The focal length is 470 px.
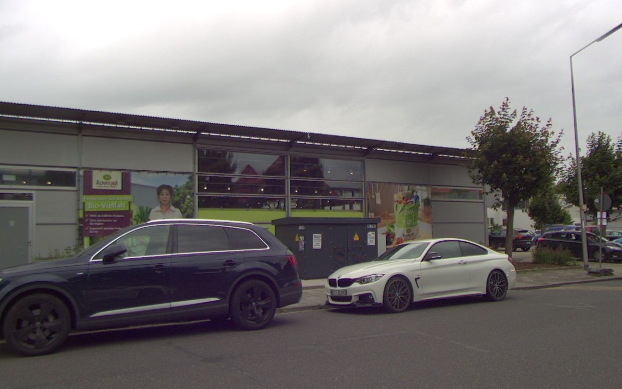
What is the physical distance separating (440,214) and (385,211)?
346 cm

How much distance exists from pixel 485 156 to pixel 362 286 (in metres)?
13.2

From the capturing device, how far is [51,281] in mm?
5905

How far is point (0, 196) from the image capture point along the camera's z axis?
44.2 ft

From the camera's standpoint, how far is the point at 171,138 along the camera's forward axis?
53.3 ft

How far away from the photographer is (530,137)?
20.3 m

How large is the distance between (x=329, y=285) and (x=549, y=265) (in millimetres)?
12669

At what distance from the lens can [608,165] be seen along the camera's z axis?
25728 millimetres

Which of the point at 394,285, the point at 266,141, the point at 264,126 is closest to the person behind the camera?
the point at 394,285

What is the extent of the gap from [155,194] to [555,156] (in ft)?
53.8

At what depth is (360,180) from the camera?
67.0ft

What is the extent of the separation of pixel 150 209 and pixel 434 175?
13.3 metres

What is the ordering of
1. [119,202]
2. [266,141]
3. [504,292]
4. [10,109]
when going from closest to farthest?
1. [504,292]
2. [10,109]
3. [119,202]
4. [266,141]

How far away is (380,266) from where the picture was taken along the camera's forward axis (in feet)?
29.4

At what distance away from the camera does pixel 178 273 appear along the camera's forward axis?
264 inches

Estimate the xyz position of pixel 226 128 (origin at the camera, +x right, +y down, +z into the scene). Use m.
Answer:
(-3.04, -2.26, 16.81)

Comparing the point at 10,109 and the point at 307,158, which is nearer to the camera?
the point at 10,109

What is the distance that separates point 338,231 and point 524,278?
237 inches

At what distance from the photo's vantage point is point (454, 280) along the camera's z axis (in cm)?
978

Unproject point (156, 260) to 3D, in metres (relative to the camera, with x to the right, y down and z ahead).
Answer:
(-2.22, 0.91, 6.69)

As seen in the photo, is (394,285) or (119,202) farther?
(119,202)

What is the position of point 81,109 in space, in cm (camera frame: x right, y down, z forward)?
(-700, -248, 1414)

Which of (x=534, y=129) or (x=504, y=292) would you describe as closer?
(x=504, y=292)
